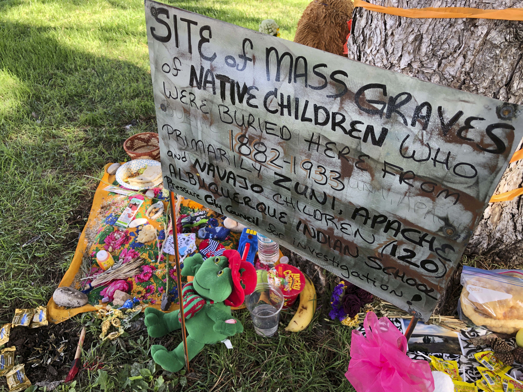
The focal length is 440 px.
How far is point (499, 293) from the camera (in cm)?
98.1
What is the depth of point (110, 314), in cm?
109.6
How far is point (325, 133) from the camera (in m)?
0.663
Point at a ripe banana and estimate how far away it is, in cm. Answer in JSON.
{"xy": [304, 308], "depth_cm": 108.9}
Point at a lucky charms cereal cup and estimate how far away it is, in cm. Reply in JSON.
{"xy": [287, 282], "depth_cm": 111.3}
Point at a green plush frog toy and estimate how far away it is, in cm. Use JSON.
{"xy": [203, 306], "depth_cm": 99.1}
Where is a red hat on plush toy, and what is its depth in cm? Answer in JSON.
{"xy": [240, 278], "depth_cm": 96.5}
